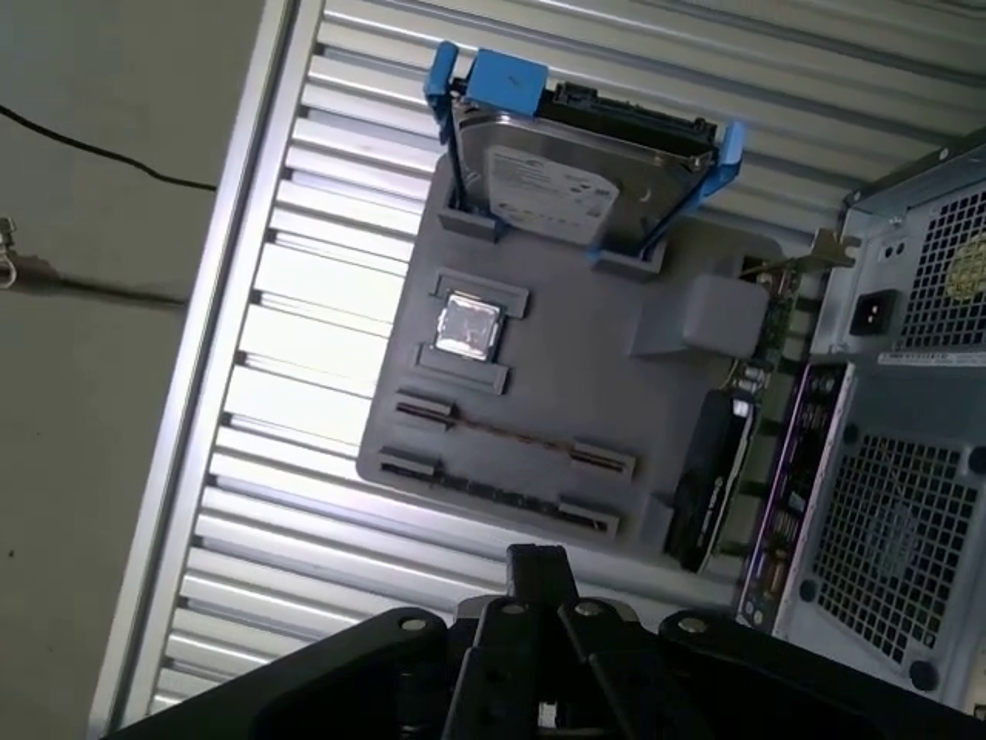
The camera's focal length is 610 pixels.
Query: Which has more distance from the camera: the processor chip at 467,332 or the blue bracket at 724,173?
Result: The processor chip
Query: narrower than 1 cm, the processor chip at 467,332?
Result: No
Query: From where this photo was taken, how far away is the grey holder block at 714,315? Report lengths in centimetres.
Result: 23.1 cm
Query: The blue bracket at 724,173 to the processor chip at 467,332, how far? Report lengths in centimetres.
Result: 17.4 cm
